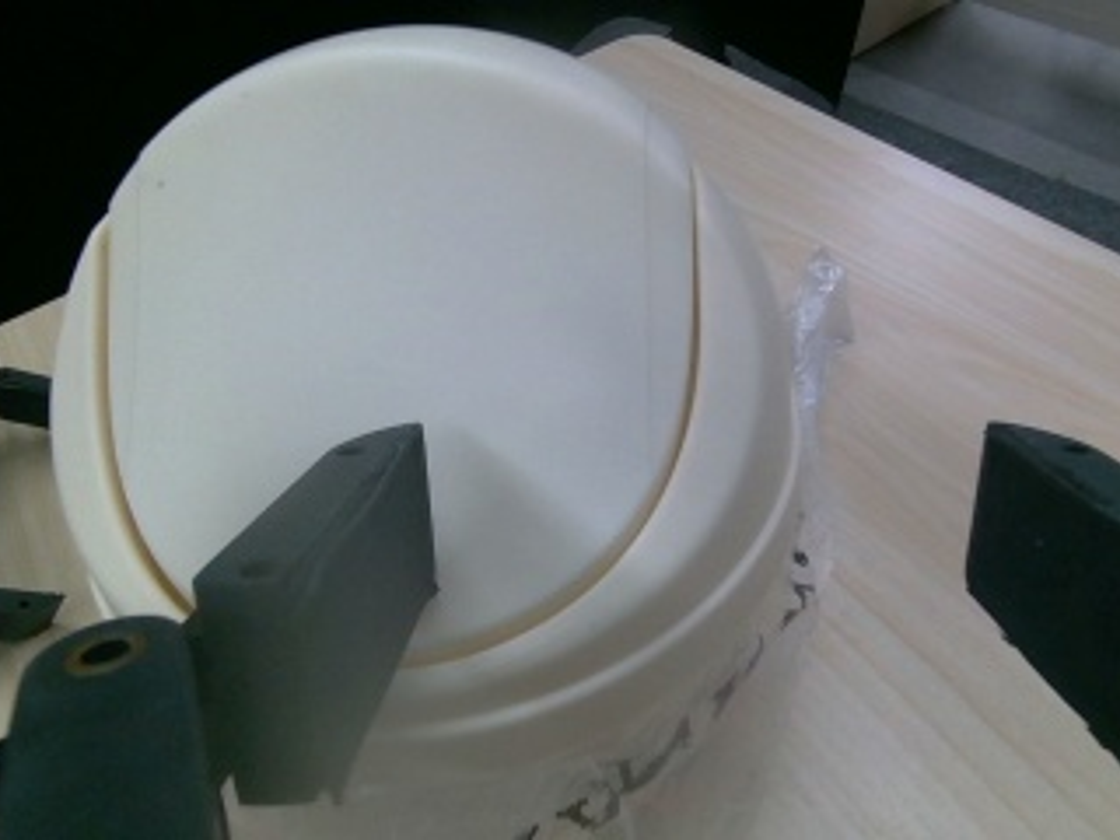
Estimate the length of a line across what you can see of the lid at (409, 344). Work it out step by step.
True span ≈ 9.4 cm
Opposite edges: (110, 344), (691, 344)
Span in the image = 691 - 110 = 581 px
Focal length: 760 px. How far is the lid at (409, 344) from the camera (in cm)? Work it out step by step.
Distance from the camera = focal length × true span / span in the image = 760 × 9.4 / 581 = 12.3 cm
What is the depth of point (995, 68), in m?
1.813
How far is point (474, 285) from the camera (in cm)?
12.9
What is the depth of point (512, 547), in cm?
10.4
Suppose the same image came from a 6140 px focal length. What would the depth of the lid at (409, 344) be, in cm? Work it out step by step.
Distance from the camera = focal length × true span / span in the image = 6140 × 9.4 / 581 = 99.3 cm
